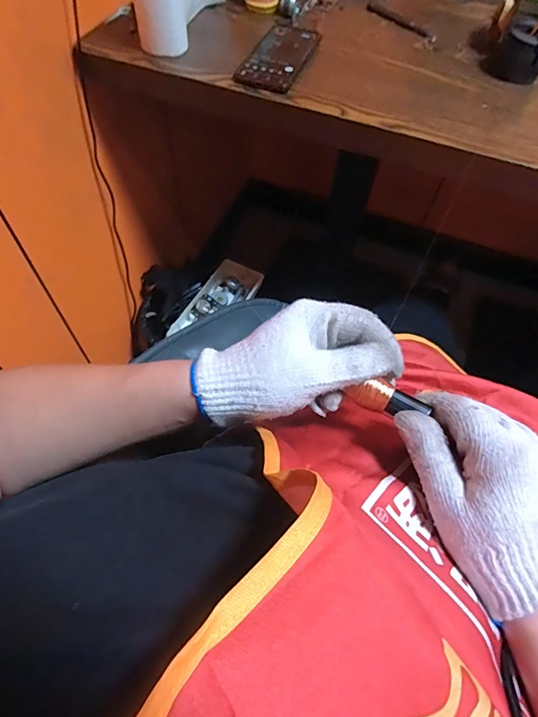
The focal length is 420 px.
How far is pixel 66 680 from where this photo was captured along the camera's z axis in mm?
153

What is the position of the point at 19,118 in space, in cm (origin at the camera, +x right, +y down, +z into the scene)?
(-31.9, -30.8, 54.2)

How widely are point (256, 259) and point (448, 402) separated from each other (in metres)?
1.14

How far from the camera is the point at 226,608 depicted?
0.511 feet

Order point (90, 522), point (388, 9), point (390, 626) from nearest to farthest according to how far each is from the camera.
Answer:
1. point (390, 626)
2. point (90, 522)
3. point (388, 9)

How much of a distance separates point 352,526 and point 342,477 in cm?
8.6

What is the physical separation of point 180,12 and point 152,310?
23.48 inches

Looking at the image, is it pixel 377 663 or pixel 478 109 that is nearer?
pixel 377 663

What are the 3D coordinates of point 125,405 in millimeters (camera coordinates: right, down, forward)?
(-110, 36, 326)

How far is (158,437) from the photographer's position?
36.1cm

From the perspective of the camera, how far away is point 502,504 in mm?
251

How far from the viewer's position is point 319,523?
0.613 feet

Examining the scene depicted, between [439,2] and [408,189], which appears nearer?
[439,2]

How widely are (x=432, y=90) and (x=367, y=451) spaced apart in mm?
503

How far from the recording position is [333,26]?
0.63m

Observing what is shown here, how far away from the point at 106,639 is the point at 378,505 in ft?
0.57

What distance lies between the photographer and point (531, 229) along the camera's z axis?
3.262 ft

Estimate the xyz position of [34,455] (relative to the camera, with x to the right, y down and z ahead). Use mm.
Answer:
(-176, 73, 317)

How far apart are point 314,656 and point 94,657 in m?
0.09

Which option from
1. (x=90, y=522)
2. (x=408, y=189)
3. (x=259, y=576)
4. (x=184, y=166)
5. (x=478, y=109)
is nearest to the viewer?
(x=259, y=576)

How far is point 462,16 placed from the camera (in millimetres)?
678

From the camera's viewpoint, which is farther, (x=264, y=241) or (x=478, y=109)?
(x=264, y=241)

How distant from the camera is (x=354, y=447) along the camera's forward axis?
1.077 ft
